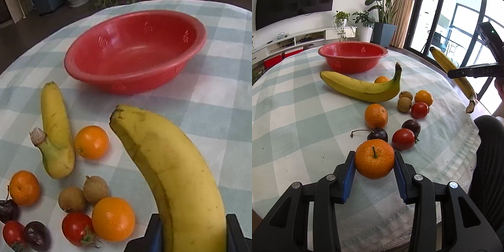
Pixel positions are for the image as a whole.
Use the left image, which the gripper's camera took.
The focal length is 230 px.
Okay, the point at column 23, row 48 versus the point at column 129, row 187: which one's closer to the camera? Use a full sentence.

Of the point at column 23, row 48 and the point at column 129, row 187, the lower depth value goes to the point at column 129, row 187.

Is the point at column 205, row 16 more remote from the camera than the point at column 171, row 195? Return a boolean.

true

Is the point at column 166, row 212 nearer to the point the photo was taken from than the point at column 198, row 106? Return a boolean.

true

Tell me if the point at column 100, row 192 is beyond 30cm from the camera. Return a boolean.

false

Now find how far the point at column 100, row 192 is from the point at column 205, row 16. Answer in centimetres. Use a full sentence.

Taking depth into account, the point at column 205, row 16 and the point at column 100, row 192 are 38.8cm apart.

